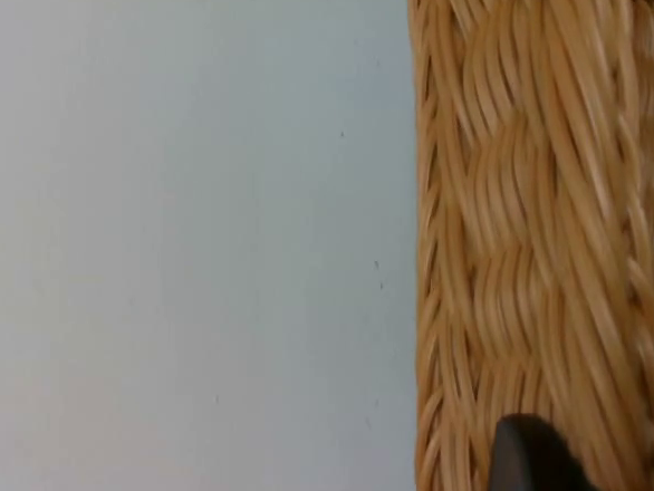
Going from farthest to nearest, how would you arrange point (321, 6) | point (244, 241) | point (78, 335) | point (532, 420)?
point (321, 6) > point (244, 241) > point (78, 335) > point (532, 420)

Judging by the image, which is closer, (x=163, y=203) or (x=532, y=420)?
(x=532, y=420)

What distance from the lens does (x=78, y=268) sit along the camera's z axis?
0.25m

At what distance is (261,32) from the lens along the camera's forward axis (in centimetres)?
32.7

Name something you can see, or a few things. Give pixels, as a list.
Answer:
- basket wall [540,231]

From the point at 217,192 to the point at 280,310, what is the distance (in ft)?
0.19

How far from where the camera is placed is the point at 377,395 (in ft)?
1.04

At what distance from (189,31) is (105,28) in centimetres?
3.7

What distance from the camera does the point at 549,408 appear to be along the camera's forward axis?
0.374 ft

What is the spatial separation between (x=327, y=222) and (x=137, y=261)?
0.312 ft

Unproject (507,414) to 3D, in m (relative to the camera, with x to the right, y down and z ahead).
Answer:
(0.032, 0.030, 0.123)

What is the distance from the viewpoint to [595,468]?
4.19 inches

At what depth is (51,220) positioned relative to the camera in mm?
251

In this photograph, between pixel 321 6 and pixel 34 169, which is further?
pixel 321 6

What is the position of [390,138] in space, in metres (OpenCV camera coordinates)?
(0.033, -0.056, 0.360)

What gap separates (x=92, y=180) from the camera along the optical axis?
26.3 centimetres

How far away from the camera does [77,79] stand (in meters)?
0.27

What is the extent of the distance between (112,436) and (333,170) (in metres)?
0.16
